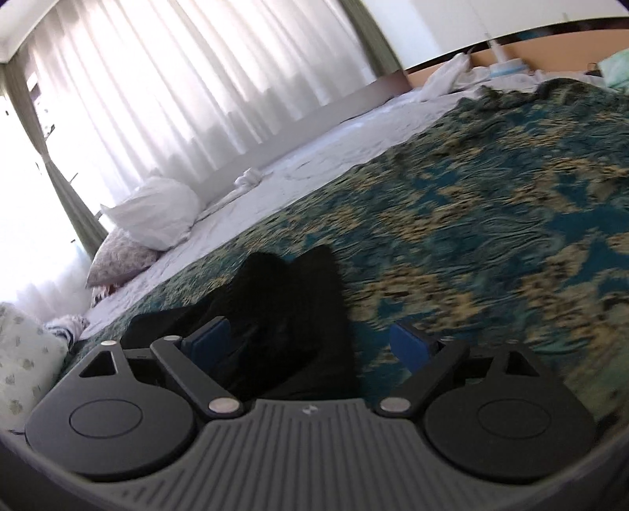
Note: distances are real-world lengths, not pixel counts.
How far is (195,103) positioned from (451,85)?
1.38 metres

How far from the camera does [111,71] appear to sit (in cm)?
130.6

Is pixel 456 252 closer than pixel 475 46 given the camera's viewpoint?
Yes

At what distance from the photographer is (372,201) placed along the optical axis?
419 millimetres

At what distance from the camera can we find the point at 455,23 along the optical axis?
76.2 centimetres

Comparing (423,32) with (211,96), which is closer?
(423,32)

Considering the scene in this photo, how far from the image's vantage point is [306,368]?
197mm

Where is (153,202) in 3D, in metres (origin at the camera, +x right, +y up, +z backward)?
(-0.696, 0.202, -1.145)

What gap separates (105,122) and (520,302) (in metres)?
2.12

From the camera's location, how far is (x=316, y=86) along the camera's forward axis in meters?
1.53

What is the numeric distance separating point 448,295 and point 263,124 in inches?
63.80

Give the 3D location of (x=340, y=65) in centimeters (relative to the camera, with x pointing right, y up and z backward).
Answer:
(16.8, 108.9, -149.3)

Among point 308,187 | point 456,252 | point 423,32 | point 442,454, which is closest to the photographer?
point 442,454

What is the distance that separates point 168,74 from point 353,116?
1165 mm

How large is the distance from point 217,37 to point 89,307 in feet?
5.94

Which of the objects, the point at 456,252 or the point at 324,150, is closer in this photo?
the point at 456,252

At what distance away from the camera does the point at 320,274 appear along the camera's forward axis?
0.30 meters

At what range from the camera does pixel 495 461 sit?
34 mm

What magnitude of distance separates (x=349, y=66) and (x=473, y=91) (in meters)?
1.13

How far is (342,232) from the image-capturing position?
1.280 ft

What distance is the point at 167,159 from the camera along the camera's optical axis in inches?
62.84

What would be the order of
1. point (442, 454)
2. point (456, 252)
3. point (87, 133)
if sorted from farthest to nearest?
point (87, 133)
point (456, 252)
point (442, 454)

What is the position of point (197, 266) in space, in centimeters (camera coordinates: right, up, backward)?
(-26.2, -4.1, -63.7)
